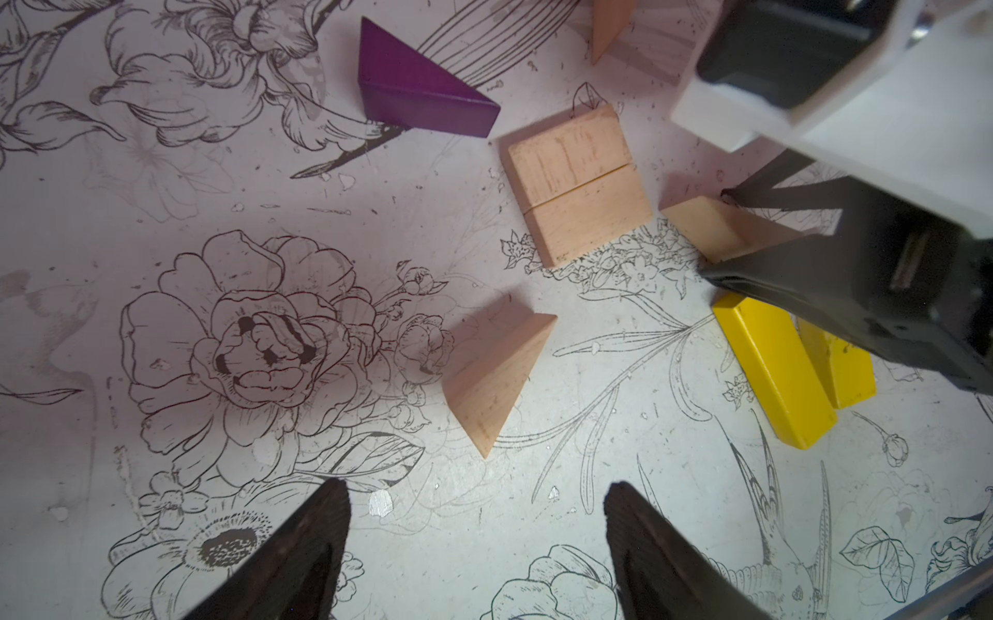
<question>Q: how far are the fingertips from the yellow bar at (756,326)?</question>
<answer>about 18.3 cm</answer>
